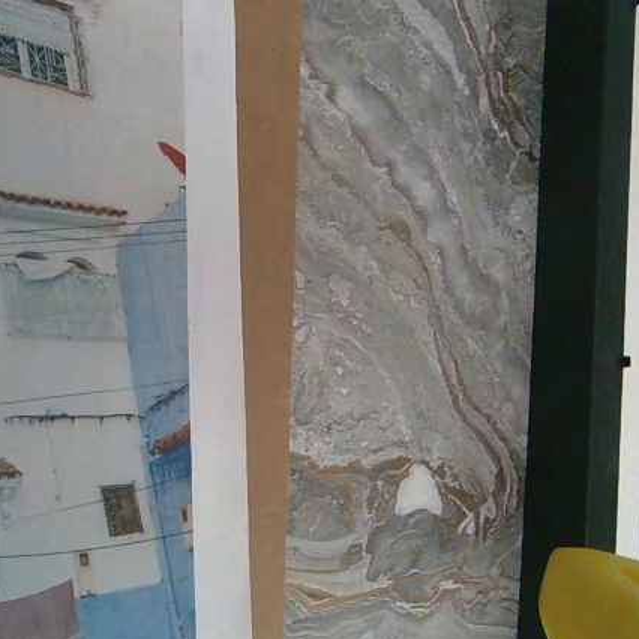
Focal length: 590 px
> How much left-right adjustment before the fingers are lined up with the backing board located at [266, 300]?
0.4 cm to the right
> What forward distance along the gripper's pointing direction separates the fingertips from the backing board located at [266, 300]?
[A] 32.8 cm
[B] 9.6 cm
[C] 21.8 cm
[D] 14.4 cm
B
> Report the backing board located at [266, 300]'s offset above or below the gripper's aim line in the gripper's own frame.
1.3 cm up
